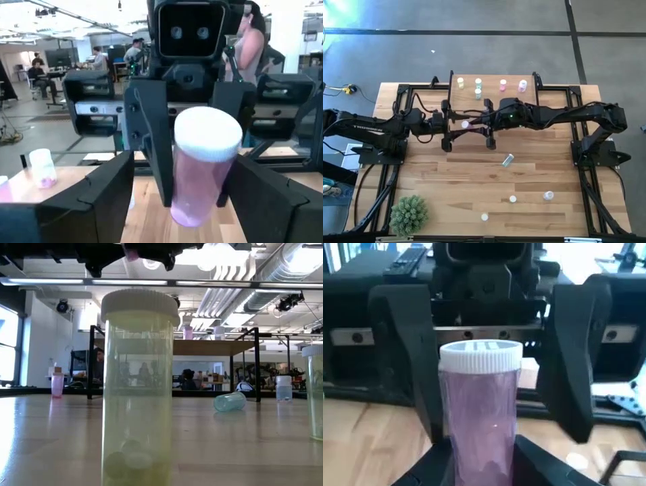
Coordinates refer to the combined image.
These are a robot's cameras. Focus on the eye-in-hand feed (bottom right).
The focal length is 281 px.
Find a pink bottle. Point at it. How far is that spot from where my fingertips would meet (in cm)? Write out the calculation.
Where the fingertips would meet: pixel (485, 447), depth ≈ 10.9 cm
Pink bottle: pixel (478, 430), depth ≈ 9.1 cm
Ahead = object depth - fingertip depth = 9.1 - 10.9 = -1.8 cm
Right of the fingertips ≈ -0.4 cm
Down from the fingertips ≈ -0.9 cm
Straight-line distance = √(ahead² + right² + down²) = √((-1.8)² + (-0.4)² + (-0.9)²) = 2.1 cm
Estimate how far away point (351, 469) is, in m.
0.428
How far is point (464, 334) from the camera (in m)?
0.147
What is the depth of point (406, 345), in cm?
12.6
